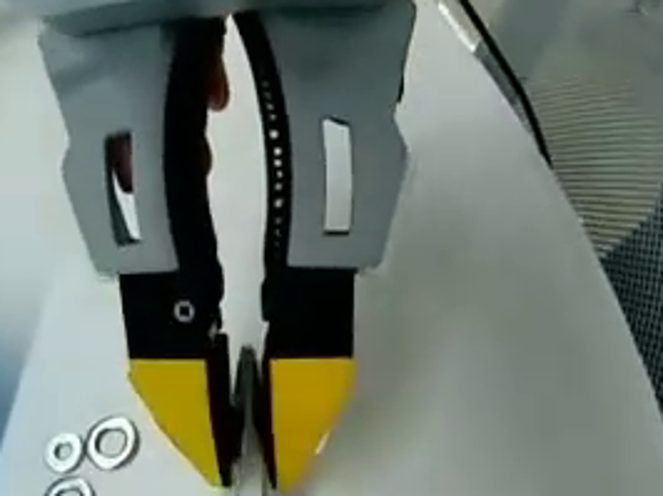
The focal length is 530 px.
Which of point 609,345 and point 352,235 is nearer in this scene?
point 352,235

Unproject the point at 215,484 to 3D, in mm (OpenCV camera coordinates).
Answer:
(-31, 66, 134)

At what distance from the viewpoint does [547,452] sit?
0.15 m

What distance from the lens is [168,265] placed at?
117mm

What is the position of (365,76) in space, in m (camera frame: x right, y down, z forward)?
(0.008, -0.037, 0.110)

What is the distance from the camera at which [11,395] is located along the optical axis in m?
0.17

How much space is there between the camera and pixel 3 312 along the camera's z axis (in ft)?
0.64

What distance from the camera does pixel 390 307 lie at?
0.623 ft

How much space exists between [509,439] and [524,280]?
68 mm

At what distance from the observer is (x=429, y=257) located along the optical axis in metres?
0.21

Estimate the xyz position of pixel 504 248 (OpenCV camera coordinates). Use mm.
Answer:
(72, -1, 210)

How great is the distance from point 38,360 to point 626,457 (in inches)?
8.56

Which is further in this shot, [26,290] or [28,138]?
[28,138]

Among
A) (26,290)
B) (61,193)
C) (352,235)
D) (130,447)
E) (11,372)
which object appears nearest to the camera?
(352,235)

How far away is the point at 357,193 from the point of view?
0.12 metres

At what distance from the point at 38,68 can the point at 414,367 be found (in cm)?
40.2

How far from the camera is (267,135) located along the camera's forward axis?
117 mm

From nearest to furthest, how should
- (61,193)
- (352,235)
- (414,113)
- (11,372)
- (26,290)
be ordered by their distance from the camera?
(352,235)
(11,372)
(26,290)
(61,193)
(414,113)

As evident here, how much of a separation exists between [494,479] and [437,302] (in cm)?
6.9

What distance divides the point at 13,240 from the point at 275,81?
188 mm

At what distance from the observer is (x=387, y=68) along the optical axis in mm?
110
